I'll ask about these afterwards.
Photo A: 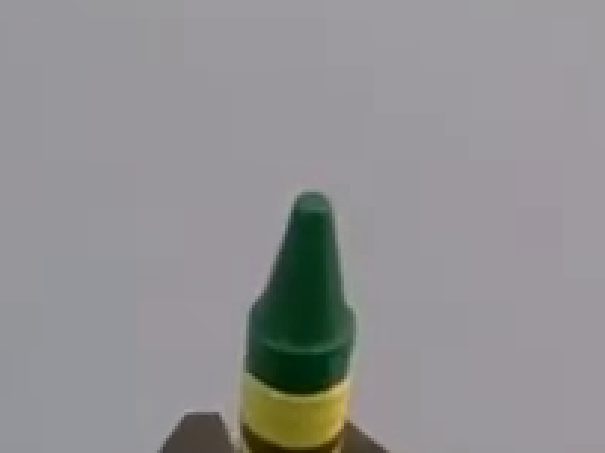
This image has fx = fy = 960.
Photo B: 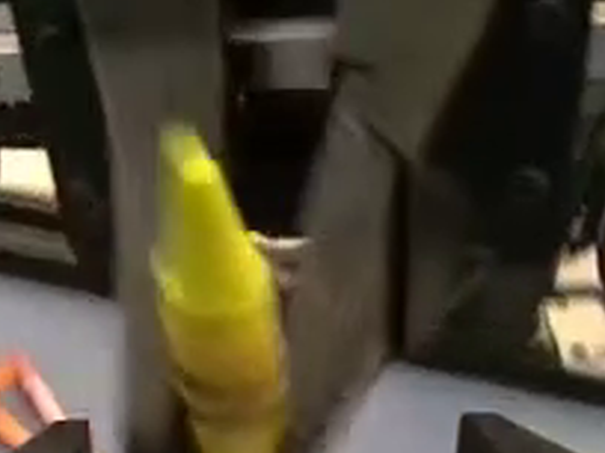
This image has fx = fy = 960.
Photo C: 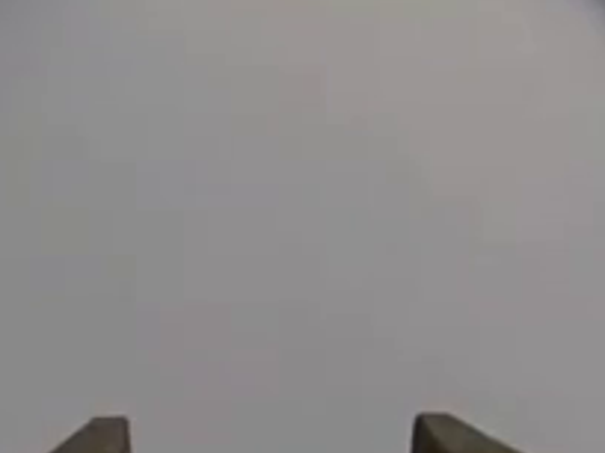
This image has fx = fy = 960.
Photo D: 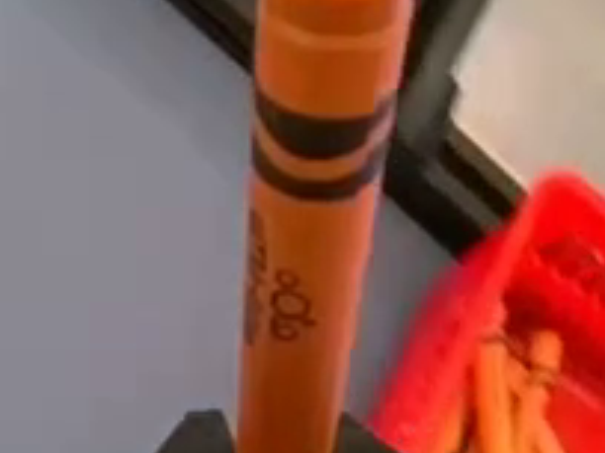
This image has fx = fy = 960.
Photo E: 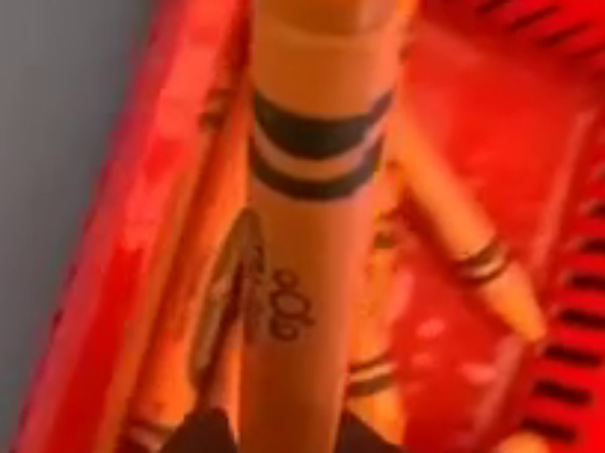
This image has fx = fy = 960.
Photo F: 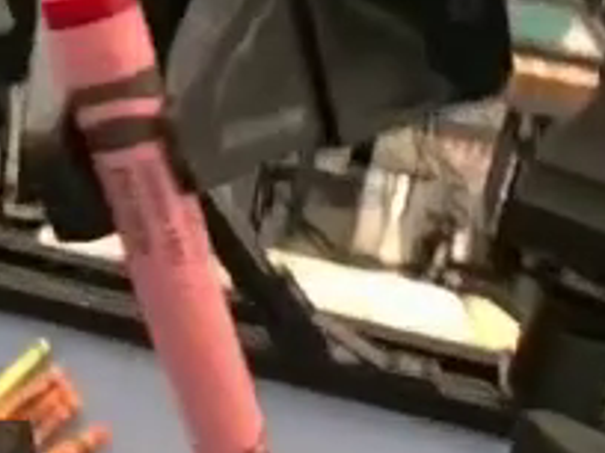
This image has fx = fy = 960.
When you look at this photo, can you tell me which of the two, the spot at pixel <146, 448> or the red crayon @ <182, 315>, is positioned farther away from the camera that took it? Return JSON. {"estimate": "spot at pixel <146, 448>"}
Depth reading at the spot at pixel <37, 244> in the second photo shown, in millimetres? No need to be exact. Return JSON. {"estimate_mm": 506}
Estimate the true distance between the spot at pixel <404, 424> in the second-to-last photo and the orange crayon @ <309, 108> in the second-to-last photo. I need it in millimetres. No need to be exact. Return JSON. {"estimate_mm": 108}
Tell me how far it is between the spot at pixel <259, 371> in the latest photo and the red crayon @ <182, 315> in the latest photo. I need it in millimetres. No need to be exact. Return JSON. {"estimate_mm": 436}
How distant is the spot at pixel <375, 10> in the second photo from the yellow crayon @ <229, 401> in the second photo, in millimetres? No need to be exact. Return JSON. {"estimate_mm": 52}
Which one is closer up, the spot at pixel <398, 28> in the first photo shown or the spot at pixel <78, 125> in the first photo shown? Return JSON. {"estimate": "spot at pixel <78, 125> in the first photo shown"}
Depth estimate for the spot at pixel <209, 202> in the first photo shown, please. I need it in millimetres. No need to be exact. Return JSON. {"estimate_mm": 318}
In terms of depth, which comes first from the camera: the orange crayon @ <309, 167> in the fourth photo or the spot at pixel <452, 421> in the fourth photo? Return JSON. {"estimate": "orange crayon @ <309, 167> in the fourth photo"}
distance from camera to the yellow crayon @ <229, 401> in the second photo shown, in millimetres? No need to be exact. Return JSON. {"estimate_mm": 89}
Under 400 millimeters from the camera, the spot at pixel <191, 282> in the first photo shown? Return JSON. {"estimate": true}
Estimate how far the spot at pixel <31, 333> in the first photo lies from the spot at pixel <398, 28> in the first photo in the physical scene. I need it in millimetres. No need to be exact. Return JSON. {"estimate_mm": 196}
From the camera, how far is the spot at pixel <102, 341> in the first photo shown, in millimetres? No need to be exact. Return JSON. {"estimate_mm": 281}
